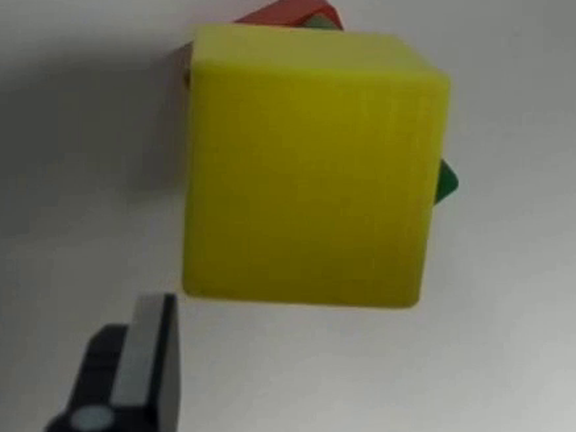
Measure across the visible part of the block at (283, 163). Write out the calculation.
Real span: about 4.8 cm
Endpoints: (189, 159), (437, 172)
Span in the image = sqrt((437 - 189)^2 + (172 - 159)^2) = 248 px
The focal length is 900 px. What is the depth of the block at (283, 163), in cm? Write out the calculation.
Depth = focal length * real span / span in the image = 900 * 4.8 / 248 = 17.4 cm
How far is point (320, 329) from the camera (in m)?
0.35
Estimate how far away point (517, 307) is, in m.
0.35
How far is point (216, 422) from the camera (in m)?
0.37
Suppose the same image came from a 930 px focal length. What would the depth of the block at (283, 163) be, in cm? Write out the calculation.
Depth = focal length * real span / span in the image = 930 * 4.8 / 248 = 18.0 cm
